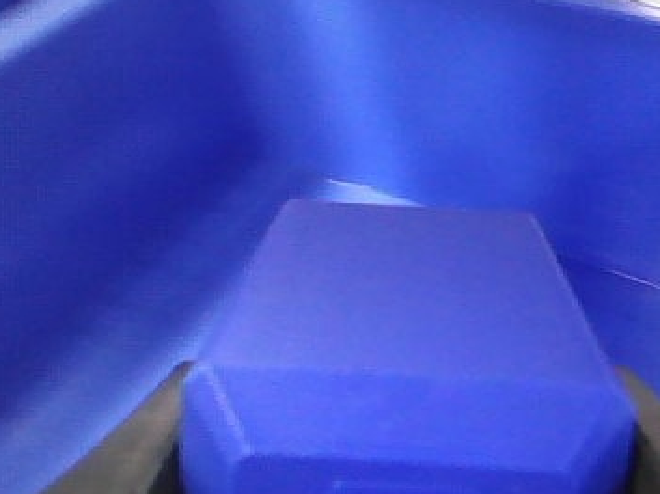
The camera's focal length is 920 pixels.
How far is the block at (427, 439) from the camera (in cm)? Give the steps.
Real size ≈ 4.8 cm
Endpoints: (181, 439), (634, 439)
Size in pixels = 634 − 181 = 453 px
Distance from the camera = focal length × real size ÷ size in pixels = 920 × 4.8 ÷ 453 = 9.7 cm
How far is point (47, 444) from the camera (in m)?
0.453
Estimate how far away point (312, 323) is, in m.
0.109
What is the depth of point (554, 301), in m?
0.120
